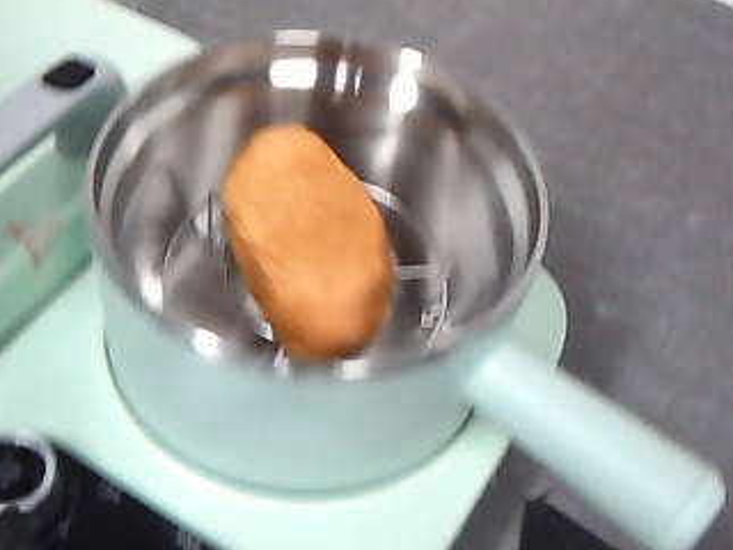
(1) How far into the scene is the small steamer @ [278, 420], counting from the camera, in mm?
Solution: 324 mm.
(2) Please compare the spot at pixel [509, 214] and the spot at pixel [69, 17] and say which is nearer to the camera.
Solution: The spot at pixel [509, 214].
(3) i need the depth for the spot at pixel [532, 237]
Measure in mm.
Solution: 343 mm.
(4) What's the z-distance of the spot at pixel [363, 85] from the camera, in mm?
Solution: 389 mm.
(5) Estimate the true distance between the small steamer @ [278, 420] and the spot at pixel [363, 85]. Measure in mm.
Solution: 136 mm.
(6) From this vantage point, how far off is the spot at pixel [365, 539], in mm?
Solution: 362 mm.
(7) Depth of the spot at pixel [498, 255] from the viewer, in mm?
Solution: 366 mm.
